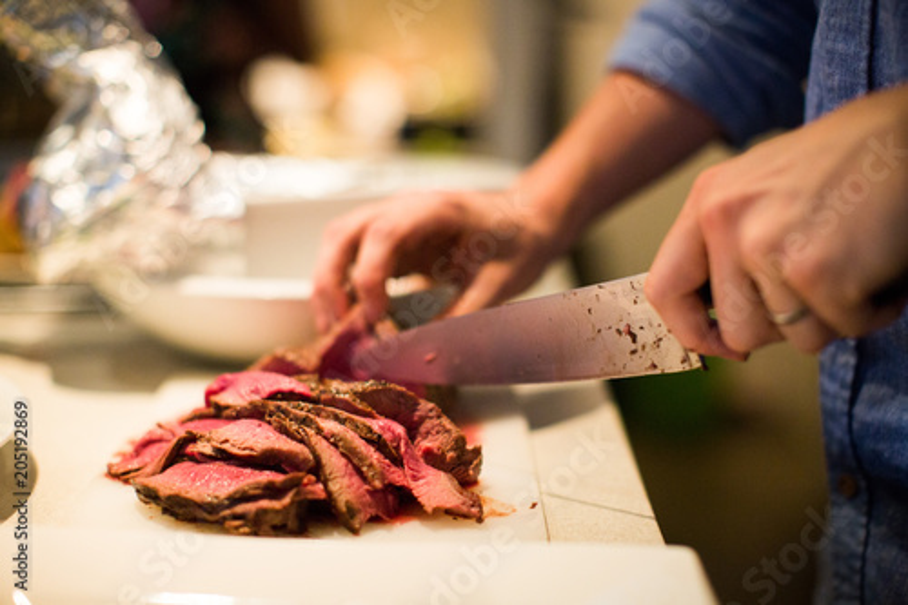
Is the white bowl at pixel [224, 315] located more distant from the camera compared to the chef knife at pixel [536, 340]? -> Yes
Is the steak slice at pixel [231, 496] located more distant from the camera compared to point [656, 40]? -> No
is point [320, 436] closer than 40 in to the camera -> Yes
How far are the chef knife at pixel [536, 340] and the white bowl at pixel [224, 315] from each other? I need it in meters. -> Going straight from the chef knife at pixel [536, 340] to the white bowl at pixel [224, 315] covers 0.203 m.
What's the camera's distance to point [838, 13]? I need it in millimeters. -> Point [838, 13] has a depth from the camera of 533 mm.
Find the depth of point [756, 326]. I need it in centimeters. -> Point [756, 326] has a depth from the camera of 44.5 cm.
